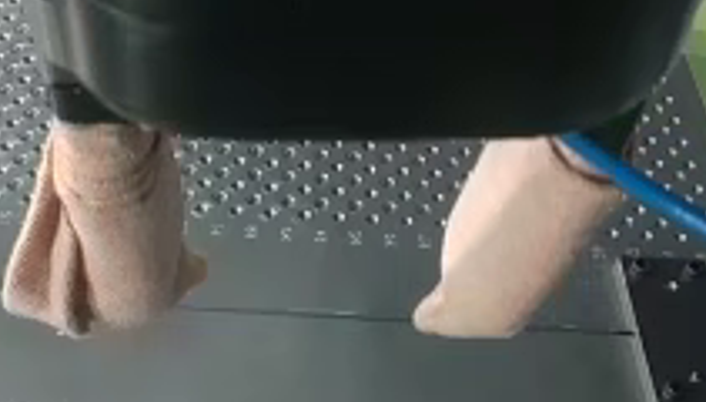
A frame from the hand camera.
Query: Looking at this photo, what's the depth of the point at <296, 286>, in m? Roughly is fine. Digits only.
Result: 0.55
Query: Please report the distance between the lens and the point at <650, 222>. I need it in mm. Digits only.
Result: 618
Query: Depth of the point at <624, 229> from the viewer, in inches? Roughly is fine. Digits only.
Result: 24
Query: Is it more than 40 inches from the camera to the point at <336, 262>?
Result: No
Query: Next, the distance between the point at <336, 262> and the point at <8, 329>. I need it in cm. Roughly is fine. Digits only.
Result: 18
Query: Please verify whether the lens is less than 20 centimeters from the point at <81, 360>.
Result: No
